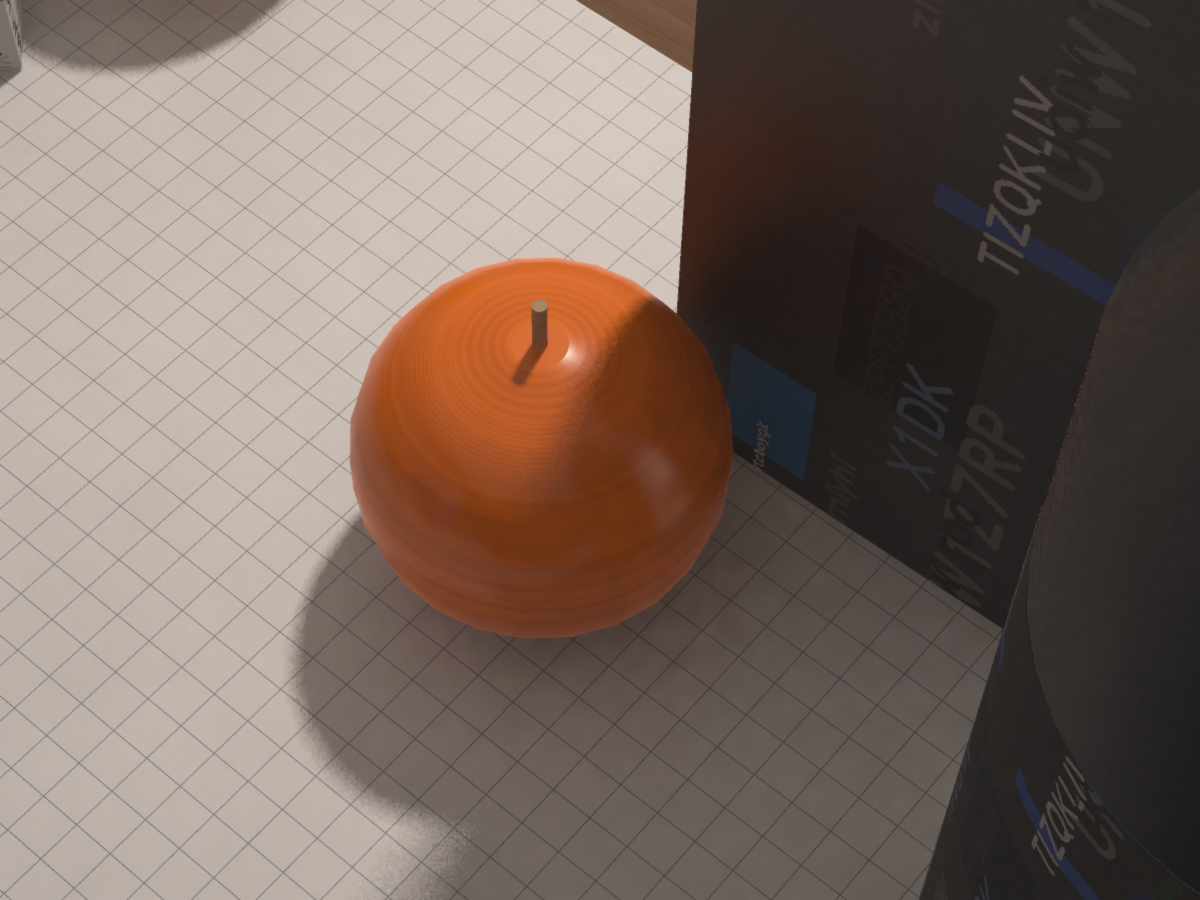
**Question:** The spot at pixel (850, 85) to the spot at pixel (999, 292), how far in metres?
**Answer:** 0.04 m

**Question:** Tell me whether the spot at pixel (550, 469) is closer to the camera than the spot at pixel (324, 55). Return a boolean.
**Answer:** true

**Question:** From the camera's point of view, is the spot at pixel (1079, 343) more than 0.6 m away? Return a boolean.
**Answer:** false

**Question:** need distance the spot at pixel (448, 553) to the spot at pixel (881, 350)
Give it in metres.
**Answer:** 0.08 m

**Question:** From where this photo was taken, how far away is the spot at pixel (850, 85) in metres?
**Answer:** 0.34 m

